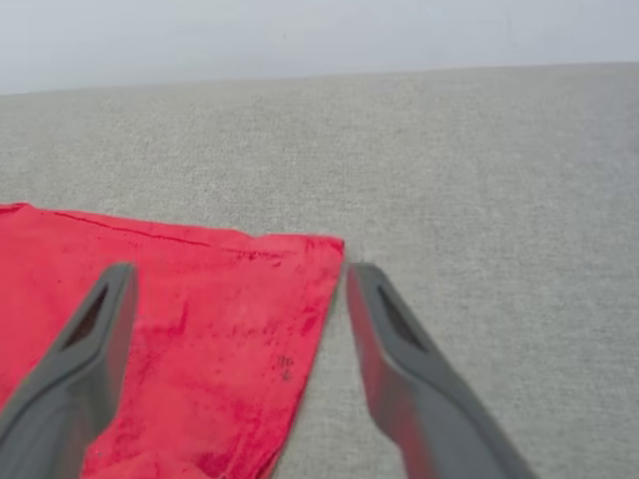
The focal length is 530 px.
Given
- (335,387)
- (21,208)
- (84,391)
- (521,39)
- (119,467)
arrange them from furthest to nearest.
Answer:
1. (521,39)
2. (21,208)
3. (335,387)
4. (119,467)
5. (84,391)

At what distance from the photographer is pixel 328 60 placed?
635 mm

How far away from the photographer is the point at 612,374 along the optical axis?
0.234 metres

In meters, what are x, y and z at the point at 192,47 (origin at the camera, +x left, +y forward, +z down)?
(0.153, 0.628, -0.235)

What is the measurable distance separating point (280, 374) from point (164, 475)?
67 mm

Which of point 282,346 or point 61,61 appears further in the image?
point 61,61

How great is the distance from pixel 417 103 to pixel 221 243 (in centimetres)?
20.7

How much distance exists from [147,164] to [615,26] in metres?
0.519

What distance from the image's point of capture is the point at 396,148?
359mm

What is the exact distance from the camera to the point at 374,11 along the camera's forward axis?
59.7cm

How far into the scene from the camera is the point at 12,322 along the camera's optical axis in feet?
0.819

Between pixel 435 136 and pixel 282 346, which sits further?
pixel 435 136

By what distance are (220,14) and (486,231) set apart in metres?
0.447

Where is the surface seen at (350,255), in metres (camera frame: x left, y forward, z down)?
(-0.016, 0.284, 0.008)

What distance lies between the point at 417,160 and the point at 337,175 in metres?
0.052

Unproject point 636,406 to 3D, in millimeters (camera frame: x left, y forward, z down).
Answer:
(-124, 225, 66)

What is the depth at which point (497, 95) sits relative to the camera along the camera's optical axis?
1.360 feet

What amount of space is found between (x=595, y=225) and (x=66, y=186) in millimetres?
321

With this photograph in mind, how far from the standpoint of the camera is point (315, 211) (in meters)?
0.312

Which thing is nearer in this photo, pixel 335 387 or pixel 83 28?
pixel 335 387

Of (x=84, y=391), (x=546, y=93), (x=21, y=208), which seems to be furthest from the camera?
(x=546, y=93)

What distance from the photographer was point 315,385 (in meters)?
0.229

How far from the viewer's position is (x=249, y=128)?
39.2cm
